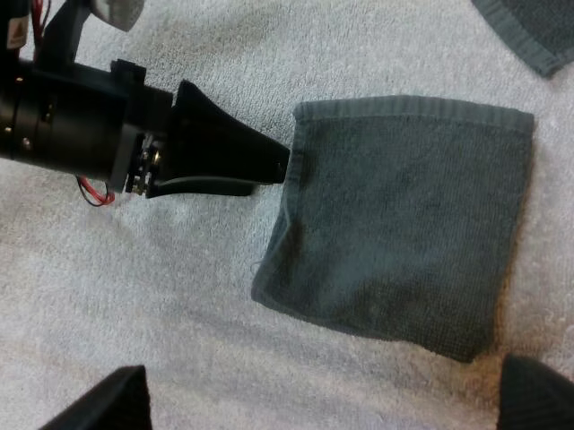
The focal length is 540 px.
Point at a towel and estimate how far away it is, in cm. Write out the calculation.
Pixel: (389, 248)
Endpoints: (366, 335), (424, 97)
Size in the image = √((424 − 366)² + (335 − 97)²) = 245 px
Real size ≈ 14.9 cm
Distance from the camera = focal length × real size ÷ size in the image = 540 × 14.9 ÷ 245 = 32.8 cm
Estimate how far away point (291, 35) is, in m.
0.405
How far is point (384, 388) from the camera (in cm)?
33.1
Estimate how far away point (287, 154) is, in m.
0.342
